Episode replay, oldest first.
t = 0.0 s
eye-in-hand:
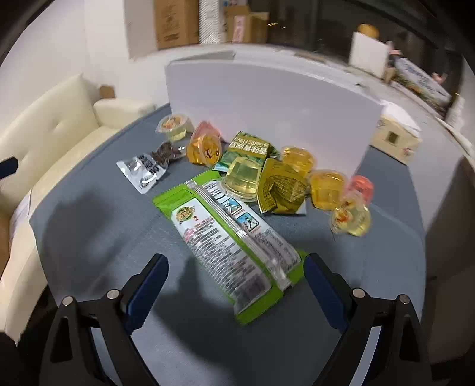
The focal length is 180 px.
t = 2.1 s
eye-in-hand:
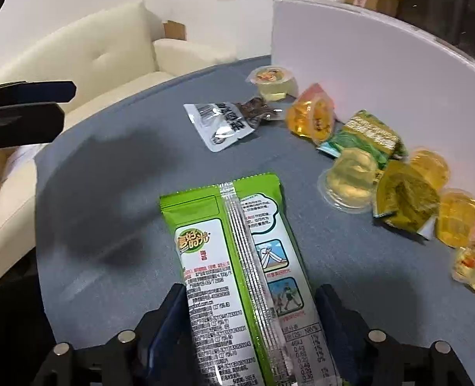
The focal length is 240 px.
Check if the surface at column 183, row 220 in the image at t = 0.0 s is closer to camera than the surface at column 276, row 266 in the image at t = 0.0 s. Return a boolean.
false
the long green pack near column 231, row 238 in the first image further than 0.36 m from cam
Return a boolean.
false
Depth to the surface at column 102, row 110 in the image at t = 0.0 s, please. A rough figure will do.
It's roughly 0.82 m from the lens.
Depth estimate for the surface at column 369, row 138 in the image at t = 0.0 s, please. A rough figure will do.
The surface at column 369, row 138 in the image at t = 0.0 s sits about 0.14 m away.
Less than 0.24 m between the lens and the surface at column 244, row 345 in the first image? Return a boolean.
true
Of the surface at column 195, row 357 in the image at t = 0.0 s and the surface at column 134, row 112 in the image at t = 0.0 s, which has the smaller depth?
That's the surface at column 195, row 357 in the image at t = 0.0 s.
